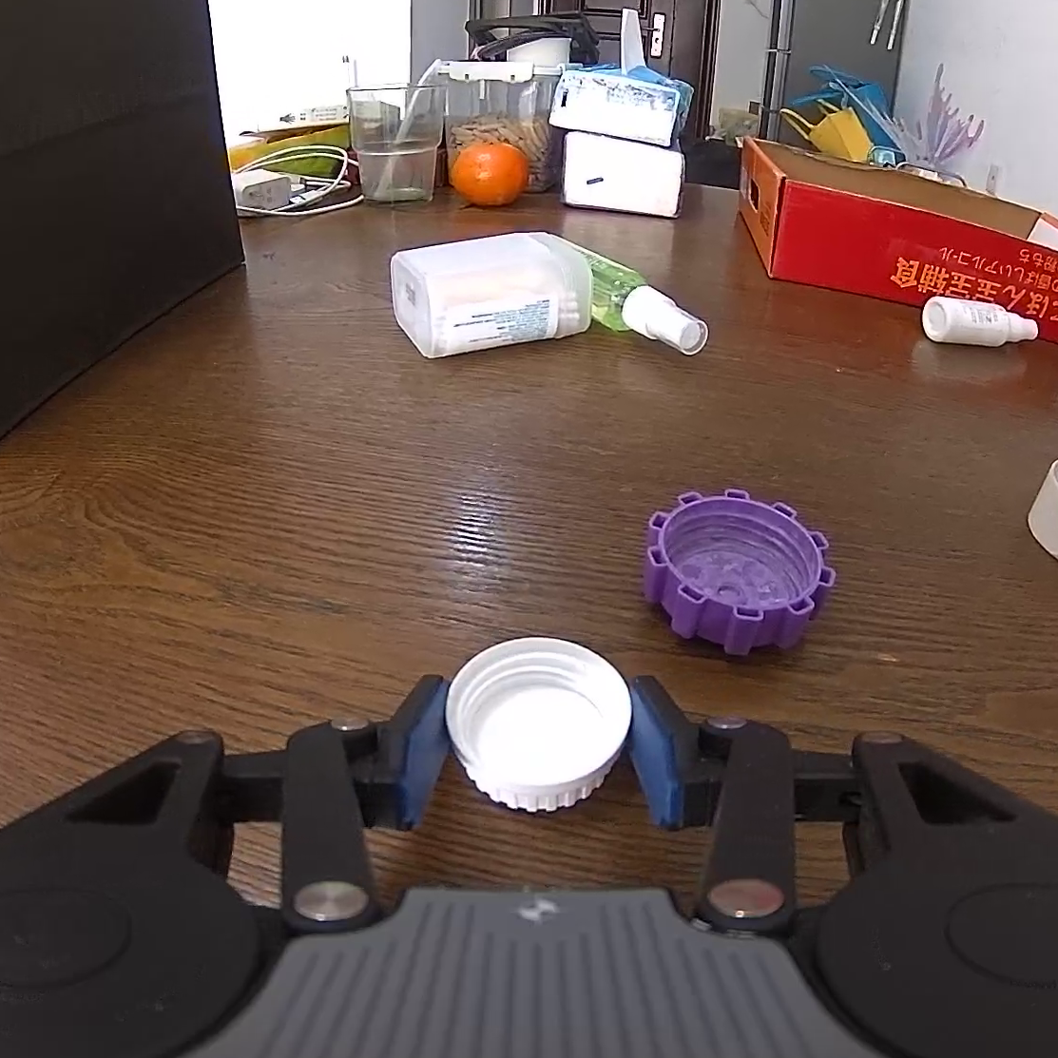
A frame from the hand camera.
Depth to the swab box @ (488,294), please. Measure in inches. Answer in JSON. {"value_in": 12.1}
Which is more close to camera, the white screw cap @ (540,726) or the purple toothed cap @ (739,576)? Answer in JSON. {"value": "white screw cap"}
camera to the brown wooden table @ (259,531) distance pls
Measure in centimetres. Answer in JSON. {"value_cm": 22.1}
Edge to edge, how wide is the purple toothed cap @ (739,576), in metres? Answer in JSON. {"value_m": 0.051}
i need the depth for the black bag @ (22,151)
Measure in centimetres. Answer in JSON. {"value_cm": 23.2}
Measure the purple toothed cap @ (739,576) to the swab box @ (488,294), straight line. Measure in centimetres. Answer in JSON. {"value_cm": 18.0}
